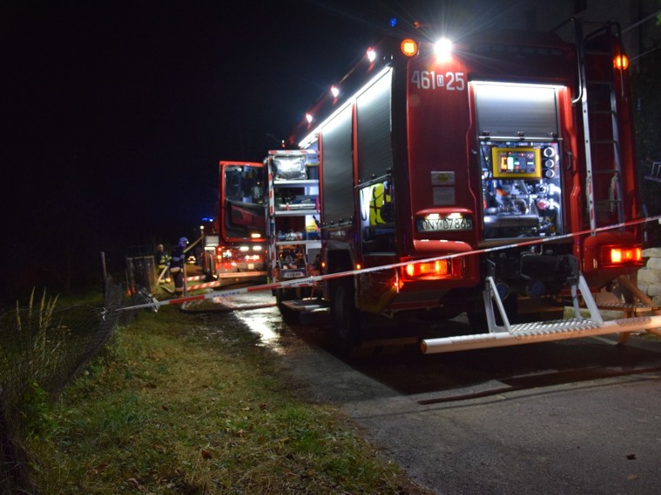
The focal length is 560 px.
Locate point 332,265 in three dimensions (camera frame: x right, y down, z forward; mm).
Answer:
(24, 248, 7637)

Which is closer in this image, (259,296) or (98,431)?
(98,431)

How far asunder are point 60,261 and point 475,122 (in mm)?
21611

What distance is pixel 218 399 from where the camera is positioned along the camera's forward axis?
5.08 metres

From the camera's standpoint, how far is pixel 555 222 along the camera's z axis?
6096mm

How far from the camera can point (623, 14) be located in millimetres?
19833

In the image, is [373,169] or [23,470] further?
[373,169]

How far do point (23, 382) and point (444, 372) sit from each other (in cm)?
401

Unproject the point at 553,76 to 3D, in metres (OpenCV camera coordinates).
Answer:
(2.34, -1.80, 5.88)

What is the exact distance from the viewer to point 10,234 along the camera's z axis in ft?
78.8

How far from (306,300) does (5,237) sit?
67.4 feet

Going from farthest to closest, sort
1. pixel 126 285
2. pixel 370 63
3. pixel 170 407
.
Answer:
pixel 126 285, pixel 370 63, pixel 170 407

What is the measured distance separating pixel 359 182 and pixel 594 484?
406 centimetres

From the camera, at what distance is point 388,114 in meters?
5.62

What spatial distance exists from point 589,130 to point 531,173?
703mm

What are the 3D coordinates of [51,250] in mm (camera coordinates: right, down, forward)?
(-11313, 105, 22895)

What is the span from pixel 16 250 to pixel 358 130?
67.6ft

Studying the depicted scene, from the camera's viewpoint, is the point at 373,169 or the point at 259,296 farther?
the point at 259,296

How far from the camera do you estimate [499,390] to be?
17.1ft

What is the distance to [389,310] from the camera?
5710mm

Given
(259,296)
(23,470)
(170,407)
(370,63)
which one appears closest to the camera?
(23,470)

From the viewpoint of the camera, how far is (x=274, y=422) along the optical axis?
437 centimetres

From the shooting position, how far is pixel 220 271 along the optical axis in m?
15.5
